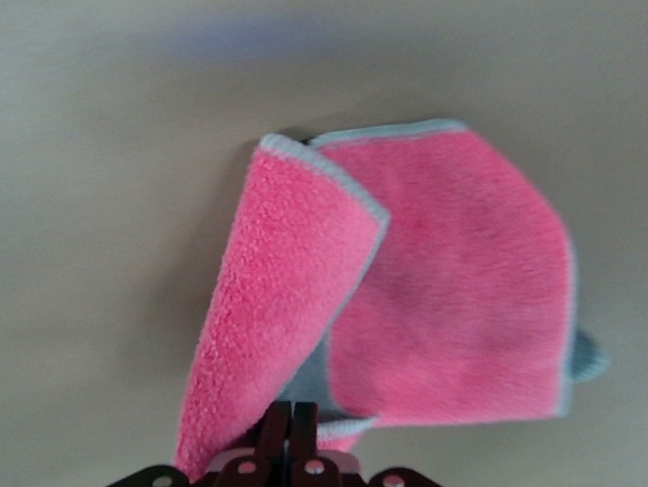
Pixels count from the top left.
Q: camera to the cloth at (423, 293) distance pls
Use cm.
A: 17.1 cm.
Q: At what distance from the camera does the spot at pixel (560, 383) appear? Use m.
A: 0.187 m.
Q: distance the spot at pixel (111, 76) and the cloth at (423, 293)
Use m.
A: 0.123 m.
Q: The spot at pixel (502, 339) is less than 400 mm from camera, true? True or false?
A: True.
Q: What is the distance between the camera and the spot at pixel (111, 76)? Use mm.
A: 144 mm.
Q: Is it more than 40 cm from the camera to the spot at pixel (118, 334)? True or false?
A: False.
